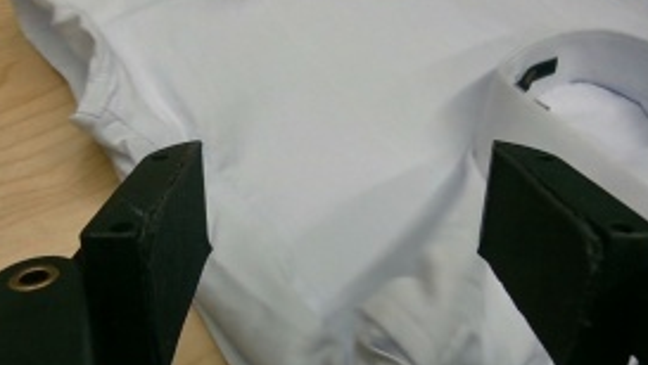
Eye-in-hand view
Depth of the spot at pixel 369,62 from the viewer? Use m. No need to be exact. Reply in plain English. The distance from the camera to the spot at pixel 369,62 is 0.29 m.
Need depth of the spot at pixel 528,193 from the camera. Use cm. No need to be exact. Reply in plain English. The depth of the spot at pixel 528,193 is 9 cm.
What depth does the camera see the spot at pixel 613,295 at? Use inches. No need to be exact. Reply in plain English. From the viewpoint of this photo, the spot at pixel 613,295 is 3 in away.
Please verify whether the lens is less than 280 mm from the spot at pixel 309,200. yep
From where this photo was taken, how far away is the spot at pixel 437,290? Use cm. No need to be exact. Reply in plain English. The spot at pixel 437,290 sits 19 cm from the camera.
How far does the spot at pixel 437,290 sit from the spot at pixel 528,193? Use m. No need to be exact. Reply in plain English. The 3D distance between the spot at pixel 528,193 and the spot at pixel 437,290 comes to 0.10 m.
